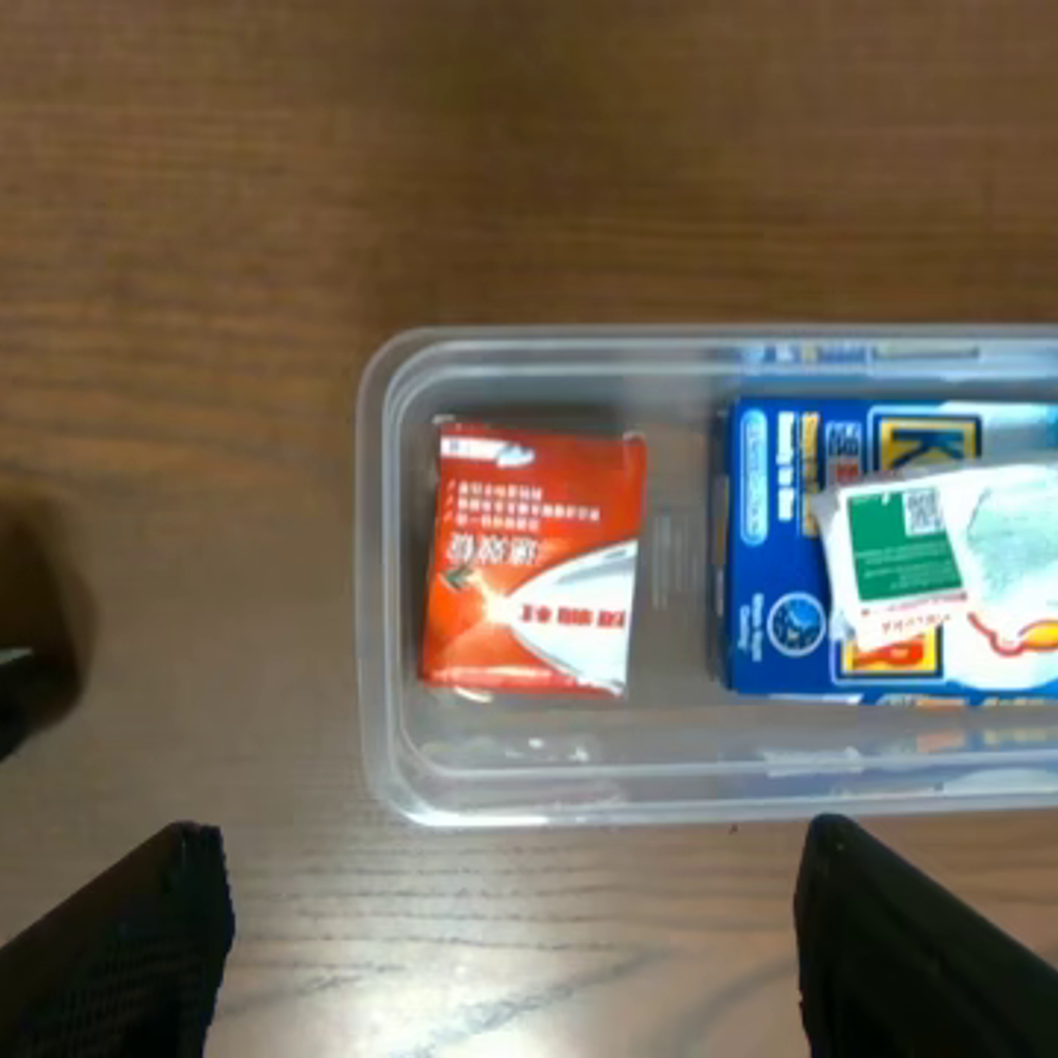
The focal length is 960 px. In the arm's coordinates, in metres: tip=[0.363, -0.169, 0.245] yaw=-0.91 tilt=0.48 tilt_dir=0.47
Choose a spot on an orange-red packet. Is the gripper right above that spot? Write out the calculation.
Orange-red packet: pixel (536, 553)
Going straight down, the gripper lands at: (419, 645)
Gap right in the image: about 0.038 m
Gap up in the image: about 0.030 m
Image right, in the arm's axes = (cos(yaw), sin(yaw)) = (cos(-0.91), sin(-0.91)) = (0.614, -0.790)
Image up, in the arm's axes = (-sin(yaw), cos(yaw)) = (0.790, 0.614)
Move = gap right * image right + gap up * image up = 0.038 * (0.614, -0.790) + 0.030 * (0.790, 0.614) = (0.047, -0.012) m
Goal = tip + move = (0.363, -0.169) + (0.047, -0.012) = (0.410, -0.181) m
Length of the move = sqrt(0.047^2 + (-0.012)^2) = 0.049 m
Lined up (within 0.02 m)? 0.049 >= 0.02, so no
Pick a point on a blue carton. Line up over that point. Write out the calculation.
Blue carton: pixel (783, 589)
Going straight down, the gripper lands at: (419, 645)
Gap right in the image: about 0.124 m
Gap up in the image: about 0.020 m
Image right, in the arm's axes = (cos(yaw), sin(yaw)) = (cos(-0.91), sin(-0.91)) = (0.614, -0.790)
Image up, in the arm's axes = (-sin(yaw), cos(yaw)) = (0.790, 0.614)
Move = gap right * image right + gap up * image up = 0.124 * (0.614, -0.790) + 0.020 * (0.790, 0.614) = (0.092, -0.086) m
Goal = tip + move = (0.363, -0.169) + (0.092, -0.086) = (0.455, -0.255) m
Length of the move = sqrt(0.092^2 + (-0.086)^2) = 0.126 m
Lined up before the move (within 0.02 m)? 0.126 >= 0.02, so no
